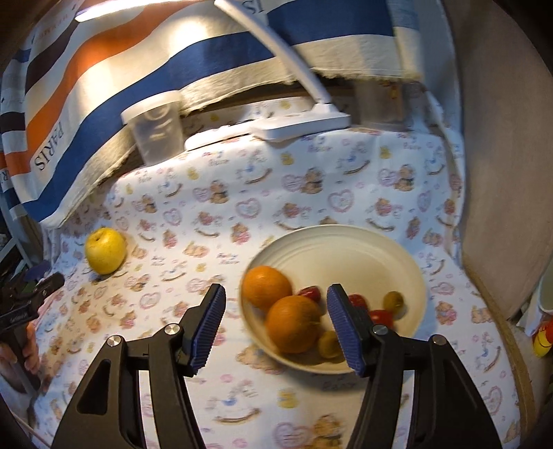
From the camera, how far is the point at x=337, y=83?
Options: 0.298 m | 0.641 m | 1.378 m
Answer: 0.298 m
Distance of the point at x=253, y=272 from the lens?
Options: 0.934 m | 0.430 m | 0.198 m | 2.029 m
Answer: 0.198 m
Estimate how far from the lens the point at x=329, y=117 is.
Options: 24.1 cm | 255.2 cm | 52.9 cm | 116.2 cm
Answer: 24.1 cm
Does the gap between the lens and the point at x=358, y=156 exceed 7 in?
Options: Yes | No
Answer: Yes
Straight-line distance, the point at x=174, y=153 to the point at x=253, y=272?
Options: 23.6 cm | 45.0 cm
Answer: 23.6 cm
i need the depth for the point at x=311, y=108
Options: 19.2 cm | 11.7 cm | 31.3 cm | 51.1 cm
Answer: 31.3 cm
